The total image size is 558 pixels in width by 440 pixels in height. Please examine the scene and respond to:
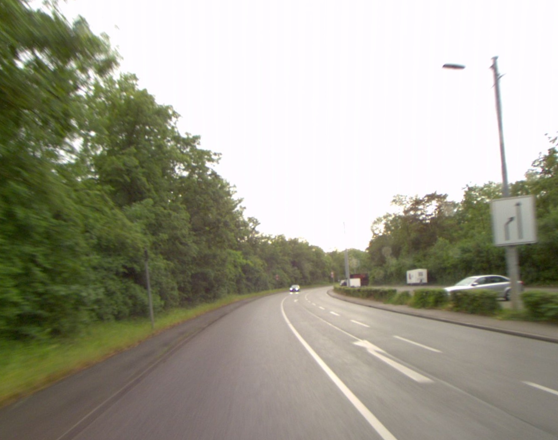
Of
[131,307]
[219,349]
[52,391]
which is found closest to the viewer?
[52,391]

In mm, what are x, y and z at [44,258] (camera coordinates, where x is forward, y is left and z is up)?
(10919, 6356, -1025)

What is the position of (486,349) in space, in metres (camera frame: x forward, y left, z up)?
(9.93, -4.83, -3.09)

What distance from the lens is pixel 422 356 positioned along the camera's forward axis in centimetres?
911

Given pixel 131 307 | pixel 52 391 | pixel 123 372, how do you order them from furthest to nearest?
pixel 131 307, pixel 123 372, pixel 52 391

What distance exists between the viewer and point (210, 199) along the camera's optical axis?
32.9 m

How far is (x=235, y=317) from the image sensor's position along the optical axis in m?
22.0

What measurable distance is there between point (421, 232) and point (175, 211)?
6520 cm

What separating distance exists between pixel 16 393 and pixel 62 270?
6.96 meters

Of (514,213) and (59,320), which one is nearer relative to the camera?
(59,320)

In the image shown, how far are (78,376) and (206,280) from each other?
3016cm

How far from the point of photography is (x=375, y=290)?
33484 mm

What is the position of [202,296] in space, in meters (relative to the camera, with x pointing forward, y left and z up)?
(37.67, 7.10, -7.00)

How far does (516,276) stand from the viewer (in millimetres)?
45848

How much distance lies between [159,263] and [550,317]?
16.7 meters

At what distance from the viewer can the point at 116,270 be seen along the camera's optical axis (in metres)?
18.3

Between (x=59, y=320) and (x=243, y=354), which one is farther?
(x=59, y=320)

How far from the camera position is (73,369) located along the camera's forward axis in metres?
7.35

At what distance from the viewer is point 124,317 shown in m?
18.0

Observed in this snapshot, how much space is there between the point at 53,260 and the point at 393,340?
9.78m

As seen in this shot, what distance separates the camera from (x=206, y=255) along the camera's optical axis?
3388 cm

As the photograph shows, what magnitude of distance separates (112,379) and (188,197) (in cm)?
2235

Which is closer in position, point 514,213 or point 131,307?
point 514,213
